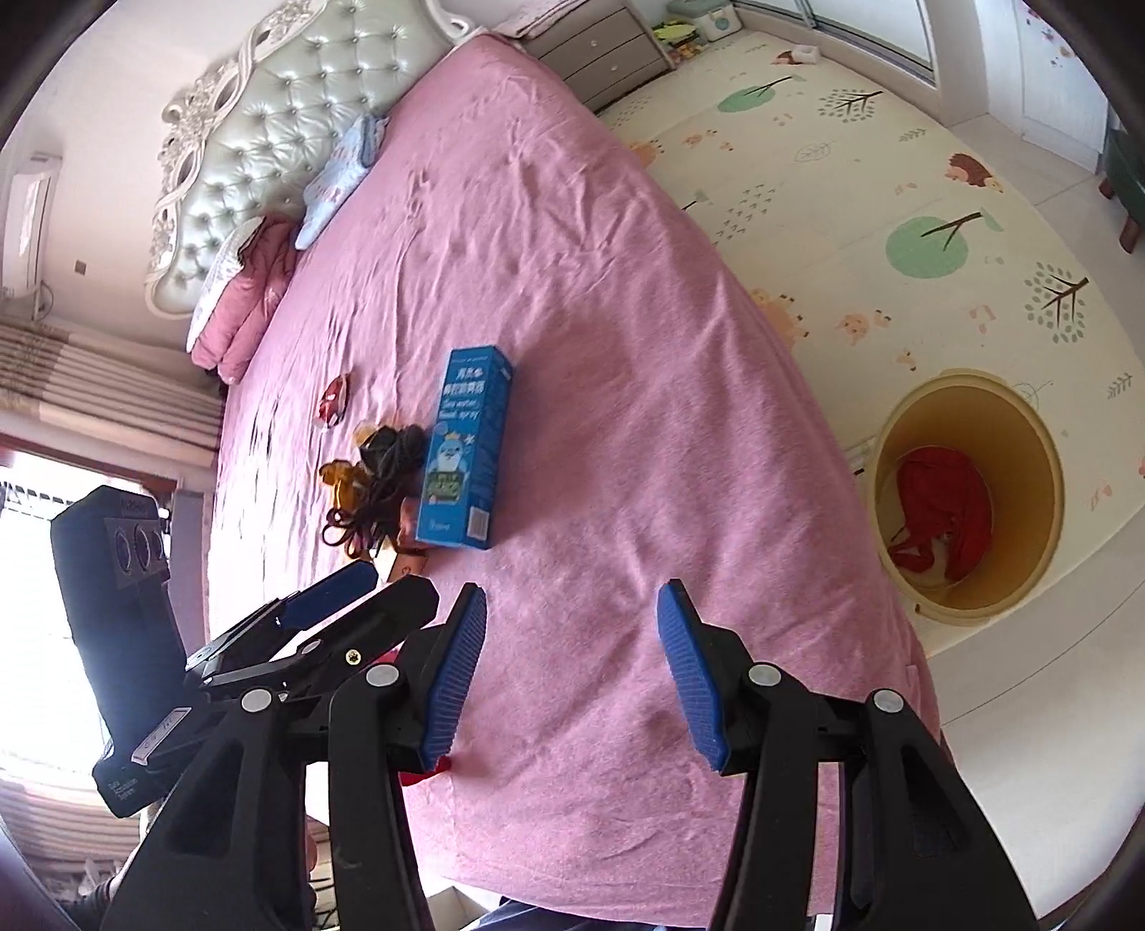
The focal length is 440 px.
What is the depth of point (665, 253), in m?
0.338
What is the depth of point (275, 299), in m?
1.316
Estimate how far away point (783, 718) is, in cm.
6.6
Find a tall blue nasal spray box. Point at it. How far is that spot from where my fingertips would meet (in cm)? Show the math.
Where the fingertips would meet: pixel (573, 603), depth ≈ 12.9 cm
Tall blue nasal spray box: pixel (463, 454), depth ≈ 34.9 cm
Ahead = object depth - fingertip depth = 34.9 - 12.9 = 22.0 cm
Right of the fingertips ≈ -8.8 cm
Down from the fingertips ≈ -5.9 cm
Straight-line distance = √(ahead² + right² + down²) = √(22.0² + (-8.8)² + (-5.9)²) = 24.4 cm
